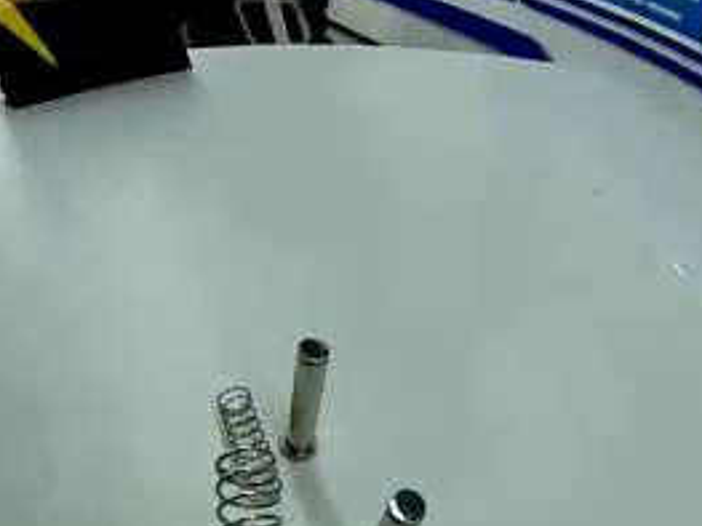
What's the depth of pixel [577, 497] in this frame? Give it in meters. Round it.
Maybe 0.23m.

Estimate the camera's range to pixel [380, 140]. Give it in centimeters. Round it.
Somewhere near 53cm.

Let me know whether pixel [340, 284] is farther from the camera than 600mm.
no

